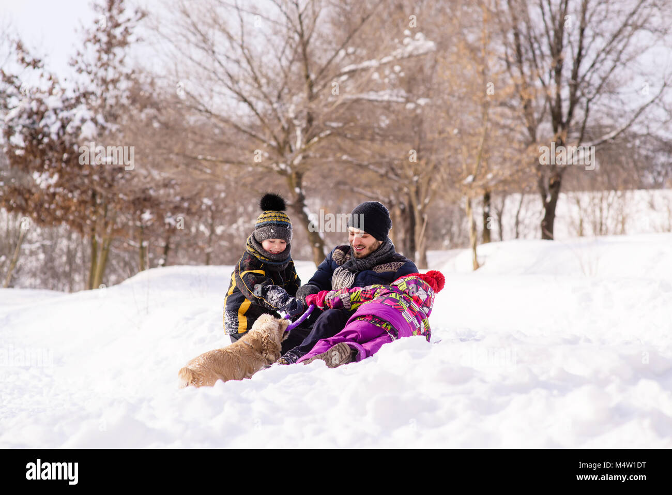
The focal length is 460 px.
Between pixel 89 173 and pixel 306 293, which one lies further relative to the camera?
pixel 89 173

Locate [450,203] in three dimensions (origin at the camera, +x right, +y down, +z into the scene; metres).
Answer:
(3.96, -1.54, 15.92)

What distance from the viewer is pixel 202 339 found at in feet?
18.2

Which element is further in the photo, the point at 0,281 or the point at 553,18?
the point at 0,281

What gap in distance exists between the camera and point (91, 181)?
14.7 metres

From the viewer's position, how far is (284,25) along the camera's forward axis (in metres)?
11.2

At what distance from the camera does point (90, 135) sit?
46.6ft

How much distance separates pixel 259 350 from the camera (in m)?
3.42

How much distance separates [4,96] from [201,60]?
29.7ft

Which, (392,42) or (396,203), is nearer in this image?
(392,42)

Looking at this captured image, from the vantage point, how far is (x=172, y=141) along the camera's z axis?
10.9m

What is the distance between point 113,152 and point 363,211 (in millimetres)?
11033

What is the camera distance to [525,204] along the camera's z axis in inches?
1219

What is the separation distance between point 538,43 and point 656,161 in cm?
625

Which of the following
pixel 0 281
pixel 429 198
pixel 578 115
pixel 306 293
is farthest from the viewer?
pixel 0 281

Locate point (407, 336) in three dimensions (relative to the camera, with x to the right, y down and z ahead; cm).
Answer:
(48, 60, 308)

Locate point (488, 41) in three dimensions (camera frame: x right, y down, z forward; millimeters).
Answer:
(3954, -5356, 11969)

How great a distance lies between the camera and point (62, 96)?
14.9 metres

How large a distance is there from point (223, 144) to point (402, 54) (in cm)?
475

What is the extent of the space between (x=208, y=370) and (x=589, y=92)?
18060 mm

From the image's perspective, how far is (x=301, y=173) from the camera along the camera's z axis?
12.4 m

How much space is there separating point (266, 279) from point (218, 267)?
34.3ft

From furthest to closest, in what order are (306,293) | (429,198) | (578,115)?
(578,115)
(429,198)
(306,293)
